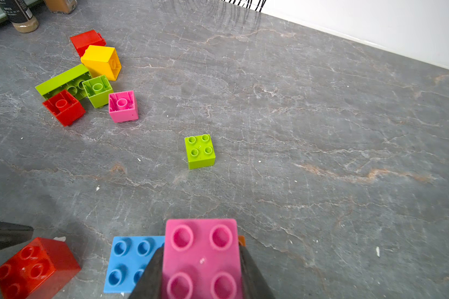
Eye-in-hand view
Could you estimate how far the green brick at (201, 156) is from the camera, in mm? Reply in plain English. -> The green brick at (201, 156) lies at roughly 208 millimeters from the camera.
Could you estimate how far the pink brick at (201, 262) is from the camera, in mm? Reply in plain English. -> The pink brick at (201, 262) lies at roughly 73 millimeters from the camera.
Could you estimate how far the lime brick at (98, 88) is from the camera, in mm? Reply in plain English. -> The lime brick at (98, 88) lies at roughly 252 millimeters from the camera.
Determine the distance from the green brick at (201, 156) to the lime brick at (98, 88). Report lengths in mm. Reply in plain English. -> The green brick at (201, 156) and the lime brick at (98, 88) are 172 millimeters apart.
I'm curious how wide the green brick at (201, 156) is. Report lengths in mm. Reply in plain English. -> The true width of the green brick at (201, 156) is 31 millimeters.
